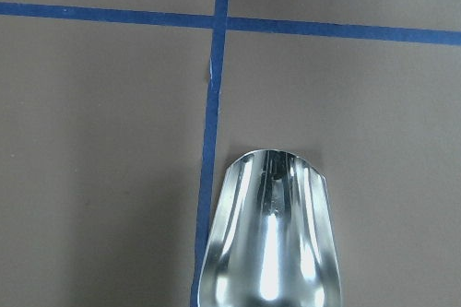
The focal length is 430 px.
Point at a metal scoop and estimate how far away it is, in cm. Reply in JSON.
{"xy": [272, 247], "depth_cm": 30.7}
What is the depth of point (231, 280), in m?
0.310
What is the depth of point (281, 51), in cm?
32.5
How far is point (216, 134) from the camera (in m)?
0.331
